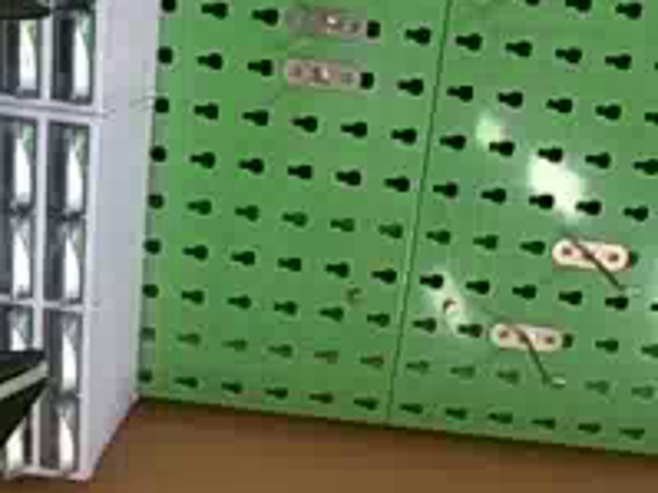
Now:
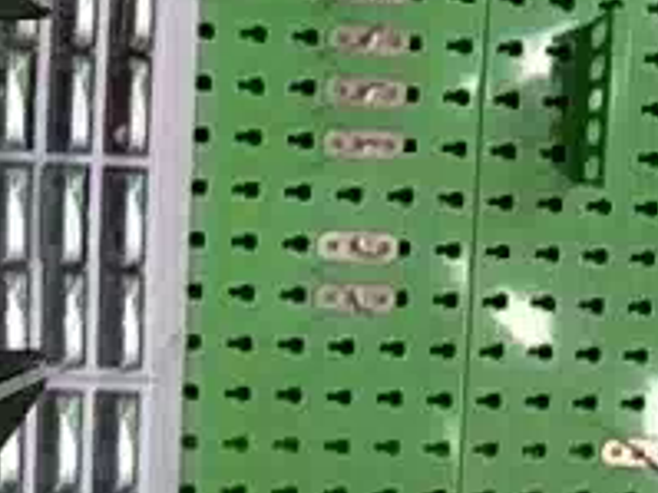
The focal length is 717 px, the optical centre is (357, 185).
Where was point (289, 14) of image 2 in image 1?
out of view
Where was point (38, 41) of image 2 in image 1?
out of view
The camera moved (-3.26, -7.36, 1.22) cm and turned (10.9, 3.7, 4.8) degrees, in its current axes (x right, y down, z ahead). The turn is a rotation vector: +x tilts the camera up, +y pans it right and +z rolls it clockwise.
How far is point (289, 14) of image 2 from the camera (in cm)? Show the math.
Same point in image 1: out of view, so can't triangulate
Depth by eye ≈ 67.2 cm
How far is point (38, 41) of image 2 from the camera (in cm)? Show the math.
Same point in image 1: out of view, so can't triangulate
Depth by eye ≈ 51.6 cm
